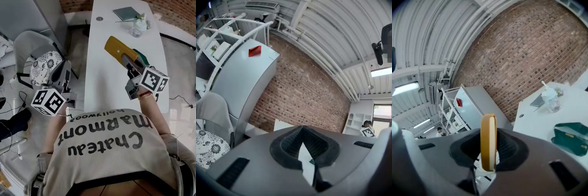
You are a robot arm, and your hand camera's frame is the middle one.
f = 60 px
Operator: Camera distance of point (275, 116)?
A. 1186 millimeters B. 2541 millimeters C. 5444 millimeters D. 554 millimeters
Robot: A.
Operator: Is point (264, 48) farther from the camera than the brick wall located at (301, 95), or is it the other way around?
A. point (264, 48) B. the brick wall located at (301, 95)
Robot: B.
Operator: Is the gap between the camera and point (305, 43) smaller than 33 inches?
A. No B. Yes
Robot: A.
